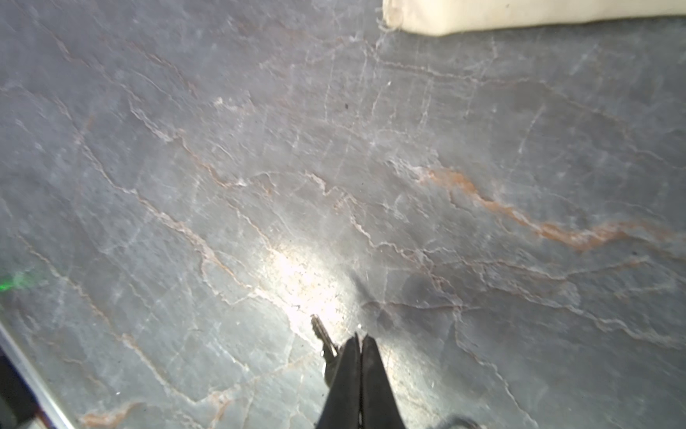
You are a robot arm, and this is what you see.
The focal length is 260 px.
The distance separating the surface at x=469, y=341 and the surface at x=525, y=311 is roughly 28 mm.
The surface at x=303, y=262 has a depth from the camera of 138 mm.
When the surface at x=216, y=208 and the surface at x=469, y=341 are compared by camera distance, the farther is the surface at x=216, y=208.
